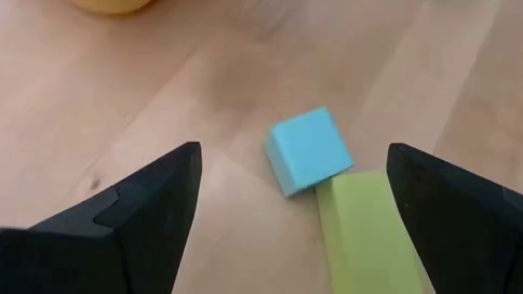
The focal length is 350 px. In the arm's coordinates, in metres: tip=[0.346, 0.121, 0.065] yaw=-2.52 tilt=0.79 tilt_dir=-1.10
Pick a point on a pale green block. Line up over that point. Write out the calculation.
Pale green block: pixel (371, 251)
Spot straight below the gripper: (261, 201)
Gap right in the picture ~ 0.041 m
Gap up in the picture ~ -0.024 m
Picture right, in the arm's axes = (cos(yaw), sin(yaw)) = (cos(-2.52), sin(-2.52)) = (-0.813, -0.582)
Picture up, in the arm's axes = (-sin(yaw), cos(yaw)) = (0.582, -0.813)
Move = gap right * picture right + gap up * picture up = 0.041 * (-0.813, -0.582) + (-0.024) * (0.582, -0.813) = (-0.047, -0.004) m
New position = tip + move = (0.346, 0.121) + (-0.047, -0.004) = (0.299, 0.117) m
Length of the move = sqrt((-0.047)**2 + (-0.004)**2) = 0.047 m
Lined up to begin with (within 0.02 m)? 0.047 >= 0.02, so no
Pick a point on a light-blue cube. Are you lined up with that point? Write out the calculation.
Light-blue cube: pixel (306, 148)
Spot straight below the gripper: (261, 201)
Gap right in the picture ~ 0.016 m
Gap up in the picture ~ 0.018 m
Picture right, in the arm's axes = (cos(yaw), sin(yaw)) = (cos(-2.52), sin(-2.52)) = (-0.813, -0.582)
Picture up, in the arm's axes = (-sin(yaw), cos(yaw)) = (0.582, -0.813)
Move = gap right * picture right + gap up * picture up = 0.016 * (-0.813, -0.582) + 0.018 * (0.582, -0.813) = (-0.003, -0.024) m
New position = tip + move = (0.346, 0.121) + (-0.003, -0.024) = (0.343, 0.097) m
Length of the move = sqrt((-0.003)**2 + (-0.024)**2) = 0.024 m
Lined up (within 0.02 m)? 0.024 >= 0.02, so no
